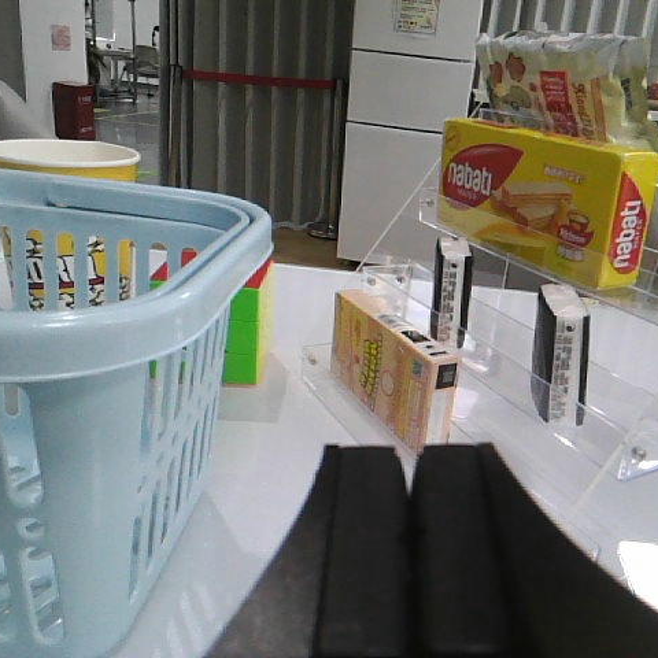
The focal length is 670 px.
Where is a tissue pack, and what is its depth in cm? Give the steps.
Pixel: (559, 354)
Edges: (556, 421), (564, 286)
Apparent size = √((564 - 556)² + (421 - 286)²) = 135 px
Actual size ≈ 8.4 cm
Depth = focal length × actual size / apparent size = 670 × 8.4 / 135 = 41.7 cm
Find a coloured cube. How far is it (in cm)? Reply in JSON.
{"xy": [246, 321], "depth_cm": 55.8}
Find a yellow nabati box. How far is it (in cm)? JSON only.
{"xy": [554, 198], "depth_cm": 46.8}
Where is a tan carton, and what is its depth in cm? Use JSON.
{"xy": [392, 368], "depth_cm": 50.1}
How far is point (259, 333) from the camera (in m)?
0.576
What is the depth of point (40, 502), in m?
0.258
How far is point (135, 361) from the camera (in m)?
0.231
